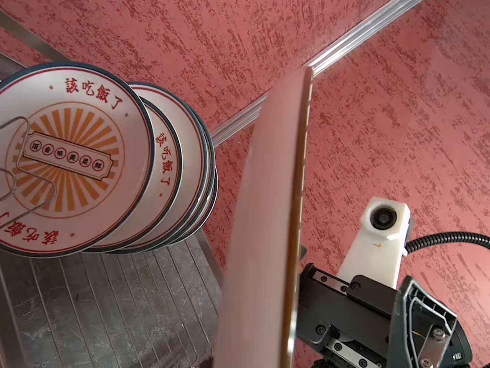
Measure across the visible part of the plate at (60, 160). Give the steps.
True size ≈ 17.8 cm
Opposite edges: (36, 65), (90, 245)
Size in pixels = √((90 - 36)² + (245 - 65)²) = 188 px
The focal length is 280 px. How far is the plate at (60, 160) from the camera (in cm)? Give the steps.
Distance = focal length × true size / size in pixels = 280 × 17.8 / 188 = 26.5 cm
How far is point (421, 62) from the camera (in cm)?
73.4
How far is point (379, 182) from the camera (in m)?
0.729
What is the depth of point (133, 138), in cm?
27.4
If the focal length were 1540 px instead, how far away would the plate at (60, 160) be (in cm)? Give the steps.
Distance = focal length × true size / size in pixels = 1540 × 17.8 / 188 = 145.8 cm
